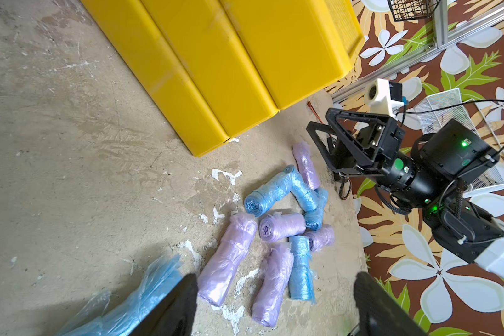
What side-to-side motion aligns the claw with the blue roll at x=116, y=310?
left by 0.132 metres

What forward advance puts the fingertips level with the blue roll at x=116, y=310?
roughly 0.041 metres

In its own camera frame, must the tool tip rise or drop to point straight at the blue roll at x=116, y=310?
down

